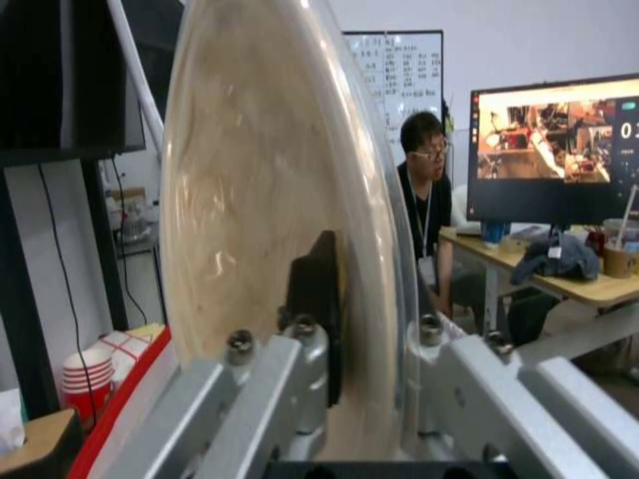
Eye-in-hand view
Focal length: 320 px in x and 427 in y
Looking at the point at (493, 225) and the point at (553, 256), the one further back is the point at (493, 225).
Looking at the point at (121, 225) and the point at (624, 172), the one further back is the point at (121, 225).
Looking at the point at (229, 71) and the point at (605, 293), the one further back is the point at (605, 293).
Measured from the camera, the point at (252, 167) is one hundred eighty millimetres away.
The point at (605, 293) lies at a distance from the point at (252, 167) of about one thousand one hundred five millimetres.
The point at (553, 256) and the point at (624, 172) sit about two hundred eighty-six millimetres from each other.
In the real scene, the point at (493, 225) and the point at (229, 71) are separated by one thousand three hundred ten millimetres, point to point.
